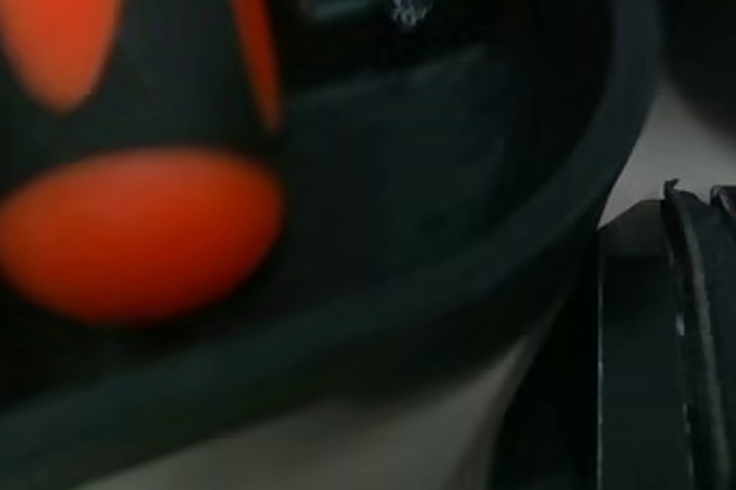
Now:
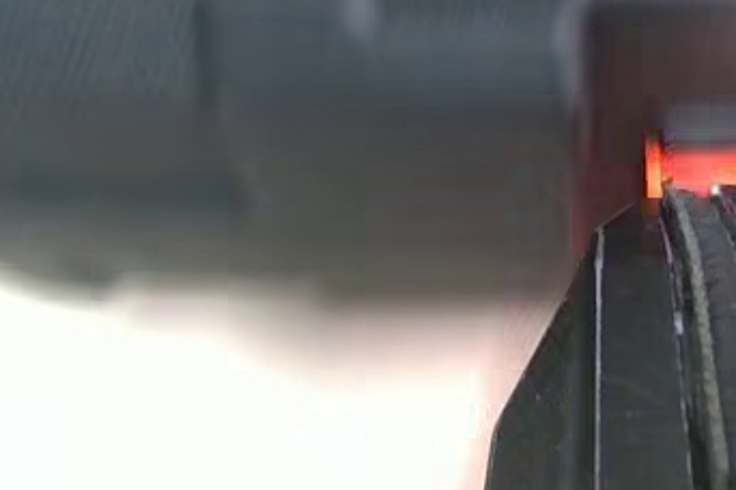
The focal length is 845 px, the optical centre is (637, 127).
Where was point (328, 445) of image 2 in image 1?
out of view
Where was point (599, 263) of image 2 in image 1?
on the gripper
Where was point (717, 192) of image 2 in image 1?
on the gripper
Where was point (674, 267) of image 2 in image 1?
on the gripper
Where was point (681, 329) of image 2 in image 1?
on the gripper
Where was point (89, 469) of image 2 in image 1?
out of view
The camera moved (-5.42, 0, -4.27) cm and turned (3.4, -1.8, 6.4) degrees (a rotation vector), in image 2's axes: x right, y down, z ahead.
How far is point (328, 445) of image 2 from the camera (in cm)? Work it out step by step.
In image 1: out of view, so can't triangulate
Estimated depth ≈ 12.2 cm
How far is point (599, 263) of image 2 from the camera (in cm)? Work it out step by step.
In image 1: it moves with the camera, so can't triangulate
Estimated depth ≈ 7.3 cm
